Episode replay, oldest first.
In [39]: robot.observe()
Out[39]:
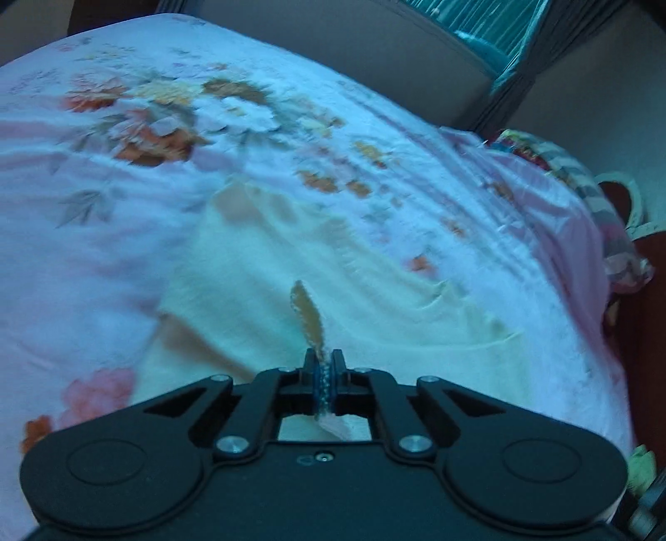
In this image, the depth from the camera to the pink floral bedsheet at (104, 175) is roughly 232 mm.
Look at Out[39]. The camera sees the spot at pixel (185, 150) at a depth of 299 mm.
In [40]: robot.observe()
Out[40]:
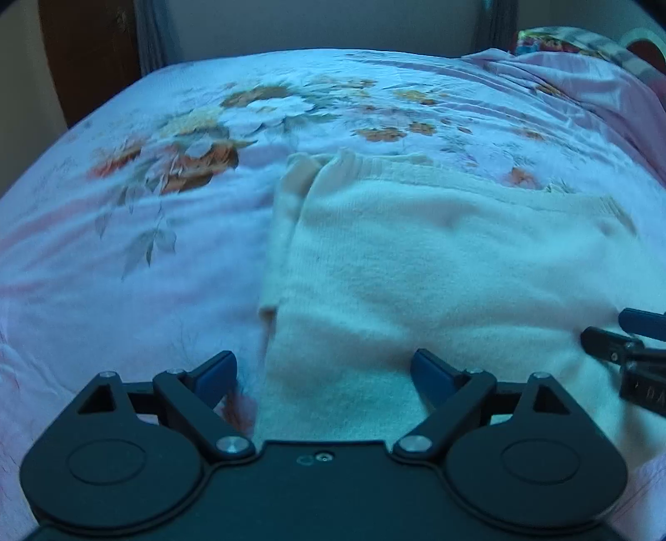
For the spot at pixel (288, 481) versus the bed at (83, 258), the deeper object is the bed at (83, 258).
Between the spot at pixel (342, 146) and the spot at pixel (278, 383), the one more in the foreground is the spot at pixel (278, 383).
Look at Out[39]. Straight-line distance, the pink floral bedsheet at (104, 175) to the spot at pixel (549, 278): 892 mm.
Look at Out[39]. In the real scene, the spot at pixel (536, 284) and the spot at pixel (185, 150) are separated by 697 mm, point to point.
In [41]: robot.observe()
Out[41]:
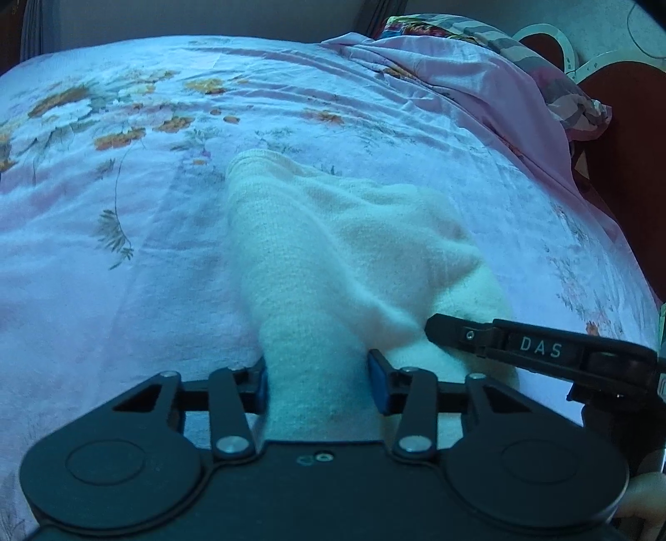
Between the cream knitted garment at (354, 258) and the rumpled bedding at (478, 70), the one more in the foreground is the cream knitted garment.
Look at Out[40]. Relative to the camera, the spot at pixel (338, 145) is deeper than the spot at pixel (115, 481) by 255 mm.
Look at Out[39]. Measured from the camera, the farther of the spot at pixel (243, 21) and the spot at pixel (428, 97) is the spot at pixel (428, 97).
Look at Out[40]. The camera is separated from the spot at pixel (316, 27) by 1223 mm.
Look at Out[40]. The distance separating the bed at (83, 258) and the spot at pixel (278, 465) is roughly 271 mm.
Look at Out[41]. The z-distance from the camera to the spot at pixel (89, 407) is 113 mm.
